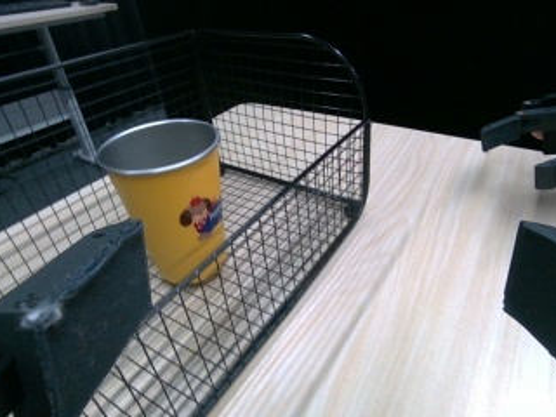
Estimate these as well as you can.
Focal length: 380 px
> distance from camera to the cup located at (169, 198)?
approximately 25.1 cm
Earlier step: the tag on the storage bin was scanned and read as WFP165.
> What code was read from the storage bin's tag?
WFP165
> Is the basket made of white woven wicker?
No, the basket is made of black wire mesh.
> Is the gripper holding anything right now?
No, its fingers are spread apart and it does not appear to be holding anything.
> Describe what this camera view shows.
A cup with a cartoon picture on its side stands in a black wire basket on a light wood-grain tabletop. Dark gripper fingers show at the left and right edges, and the background is mostly dark.
